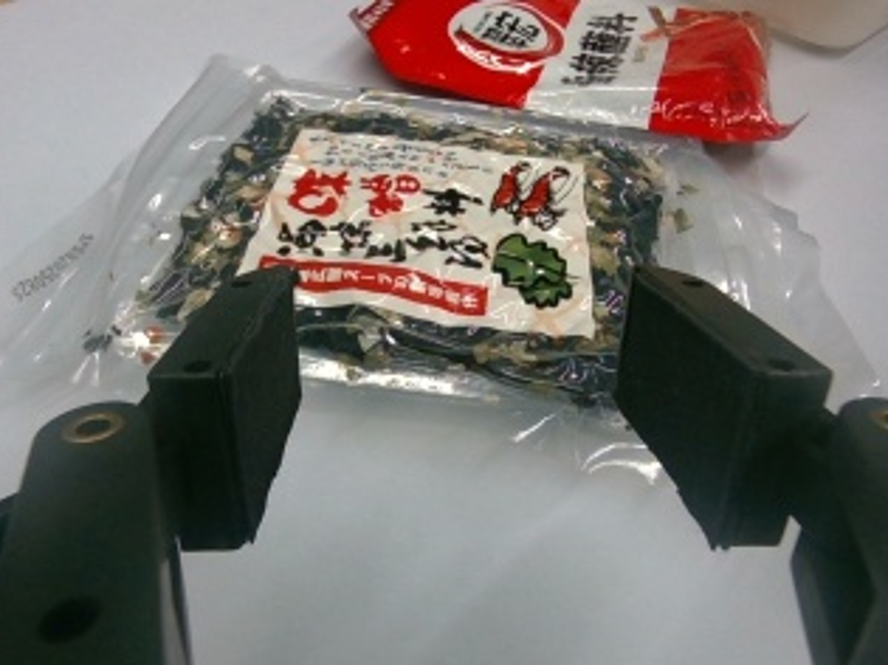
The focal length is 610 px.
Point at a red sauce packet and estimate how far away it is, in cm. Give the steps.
Pixel: (618, 63)
Opposite edges: (370, 41), (766, 80)
Apparent size = sqrt((766 - 370)^2 + (80 - 41)^2) = 398 px
Actual size: about 18.9 cm
Depth = focal length * actual size / apparent size = 610 * 18.9 / 398 = 29.0 cm
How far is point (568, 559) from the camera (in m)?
0.163
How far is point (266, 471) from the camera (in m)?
0.090
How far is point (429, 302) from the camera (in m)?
0.196
